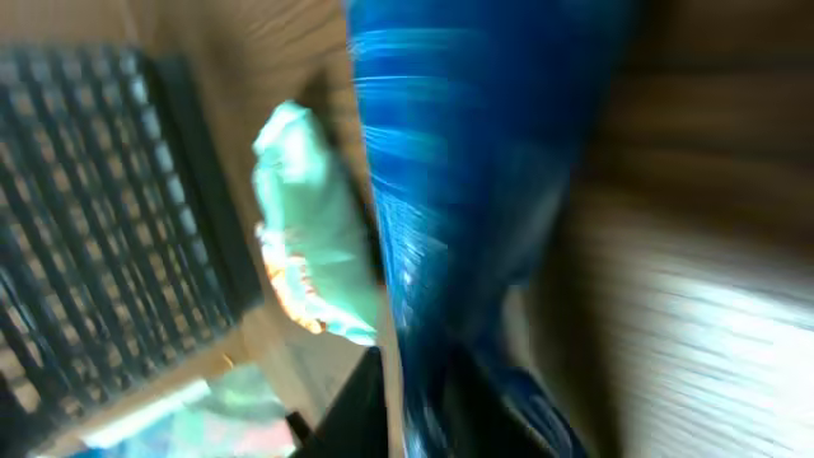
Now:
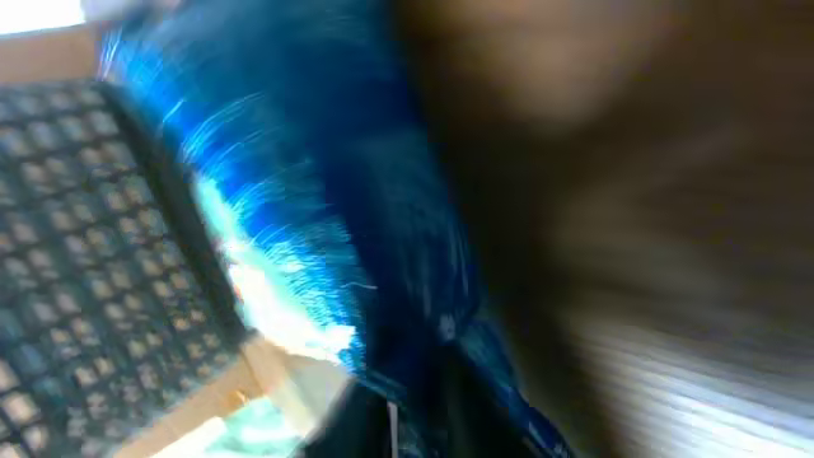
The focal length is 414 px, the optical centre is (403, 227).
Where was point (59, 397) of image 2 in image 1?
[51, 354]
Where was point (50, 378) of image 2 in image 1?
[43, 336]
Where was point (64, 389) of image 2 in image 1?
[54, 347]
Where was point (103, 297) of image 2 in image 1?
[101, 262]
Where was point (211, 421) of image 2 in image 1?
[191, 384]
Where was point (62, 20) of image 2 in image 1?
out of view
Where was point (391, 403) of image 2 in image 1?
on the gripper
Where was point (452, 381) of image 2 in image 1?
on the gripper
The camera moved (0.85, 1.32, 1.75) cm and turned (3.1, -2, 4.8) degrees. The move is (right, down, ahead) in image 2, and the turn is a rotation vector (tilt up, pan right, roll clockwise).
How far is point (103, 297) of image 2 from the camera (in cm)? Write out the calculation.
Match in image 1: (101, 262)
Lens distortion: small
Corrected for the turn = (101, 262) rotated by (-3.1, 2, -4.8) degrees = (125, 308)
Disparity in x = 125 - 103 = 22 px
Pixels from centre = 125 - 403 = -278 px
Depth = (focal length · move right - pixels from centre · move ahead) / disparity = (414 · 0.85 - (-278) · 1.75) / 22 = (351.9 - (-486.5)) / 22 = 838.4 / 22 = 38.1 cm
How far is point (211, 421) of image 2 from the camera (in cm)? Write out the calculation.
Match in image 1: (191, 384)
Lens distortion: small
Corrected for the turn = (191, 384) rotated by (-3.1, 2, -4.8) degrees = (219, 424)
Disparity in x = 219 - 211 = 8 px, too small to triangulate
Depth ≈ 88.5 cm
